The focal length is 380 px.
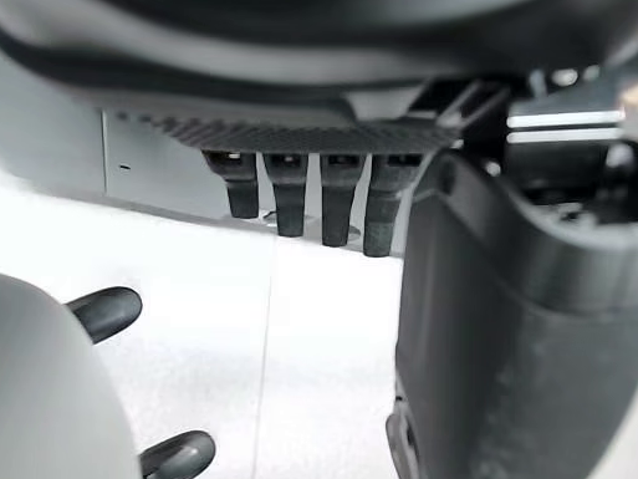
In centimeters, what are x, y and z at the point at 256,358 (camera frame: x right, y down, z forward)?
(-10.0, 19.4, 59.7)

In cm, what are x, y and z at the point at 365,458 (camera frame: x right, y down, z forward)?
(8.4, 39.5, 65.6)

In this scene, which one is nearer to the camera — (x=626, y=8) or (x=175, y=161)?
(x=626, y=8)

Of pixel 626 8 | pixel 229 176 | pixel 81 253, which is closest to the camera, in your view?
pixel 626 8

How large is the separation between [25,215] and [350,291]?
509mm

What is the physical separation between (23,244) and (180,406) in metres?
0.307

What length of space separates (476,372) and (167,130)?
0.069 metres

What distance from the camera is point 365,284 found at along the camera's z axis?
718mm

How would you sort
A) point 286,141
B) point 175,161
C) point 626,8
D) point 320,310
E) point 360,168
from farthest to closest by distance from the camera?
point 320,310 > point 175,161 > point 360,168 > point 286,141 > point 626,8

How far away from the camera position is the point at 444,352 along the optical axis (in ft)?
0.236

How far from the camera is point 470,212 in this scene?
6.3 centimetres

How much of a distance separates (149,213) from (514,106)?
58.1cm

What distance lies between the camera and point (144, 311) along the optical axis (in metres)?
0.538

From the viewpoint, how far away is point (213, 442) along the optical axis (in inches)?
21.17

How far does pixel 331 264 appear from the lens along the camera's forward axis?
0.690 m

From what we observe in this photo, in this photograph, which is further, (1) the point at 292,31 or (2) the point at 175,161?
(2) the point at 175,161

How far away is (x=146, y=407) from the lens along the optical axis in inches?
20.26

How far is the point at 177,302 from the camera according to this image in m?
0.560

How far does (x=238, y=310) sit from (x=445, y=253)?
56.1 centimetres

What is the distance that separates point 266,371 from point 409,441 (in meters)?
0.555

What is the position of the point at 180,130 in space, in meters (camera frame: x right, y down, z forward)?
(-0.025, -0.020, 0.069)

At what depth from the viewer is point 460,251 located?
66 mm
